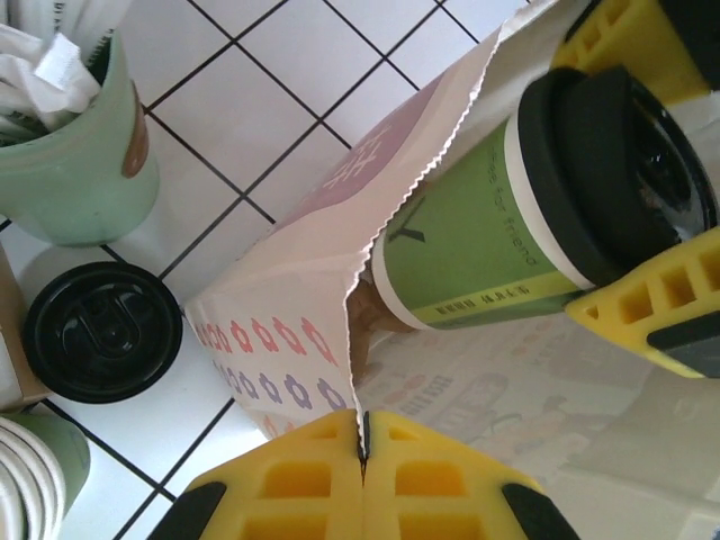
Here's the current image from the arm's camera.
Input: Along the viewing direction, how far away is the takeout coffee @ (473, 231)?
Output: Roughly 0.158 m
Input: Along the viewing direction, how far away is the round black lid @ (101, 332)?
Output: Roughly 0.292 m
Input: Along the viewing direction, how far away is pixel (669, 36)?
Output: Roughly 0.141 m
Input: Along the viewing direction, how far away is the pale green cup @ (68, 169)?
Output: Roughly 0.210 m
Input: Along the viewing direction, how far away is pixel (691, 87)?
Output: Roughly 0.151 m
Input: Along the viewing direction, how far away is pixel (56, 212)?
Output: Roughly 0.250 m
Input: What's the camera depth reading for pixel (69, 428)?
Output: Roughly 0.277 m
